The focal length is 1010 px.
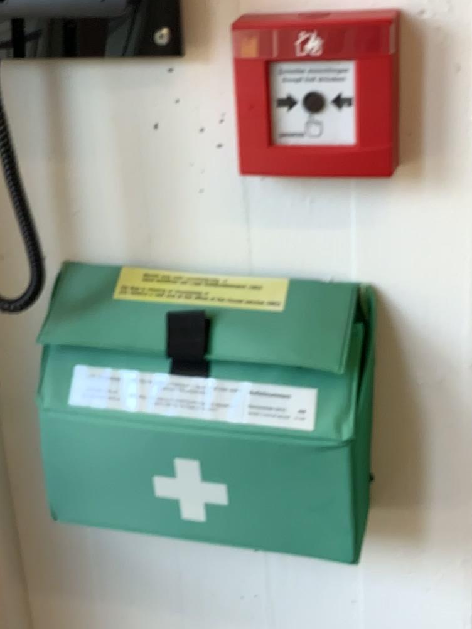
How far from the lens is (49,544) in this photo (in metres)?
1.16

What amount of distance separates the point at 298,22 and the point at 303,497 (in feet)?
1.37

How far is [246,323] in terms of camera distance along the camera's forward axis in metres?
0.90

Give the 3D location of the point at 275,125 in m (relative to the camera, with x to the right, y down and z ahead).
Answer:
(0.03, -0.16, 0.85)

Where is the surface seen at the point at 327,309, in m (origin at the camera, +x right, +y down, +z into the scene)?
(0.08, -0.01, 0.90)

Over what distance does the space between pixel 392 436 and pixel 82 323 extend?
316 millimetres

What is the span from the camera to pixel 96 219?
3.17ft

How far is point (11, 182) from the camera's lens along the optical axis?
0.91 meters

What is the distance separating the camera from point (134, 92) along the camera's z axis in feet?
2.97

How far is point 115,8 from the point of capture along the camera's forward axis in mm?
774

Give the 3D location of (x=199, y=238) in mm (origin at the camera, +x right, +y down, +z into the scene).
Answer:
(-34, -71, 948)

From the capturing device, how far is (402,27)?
819mm

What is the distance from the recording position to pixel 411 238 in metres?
0.90

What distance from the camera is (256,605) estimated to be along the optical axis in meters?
1.12
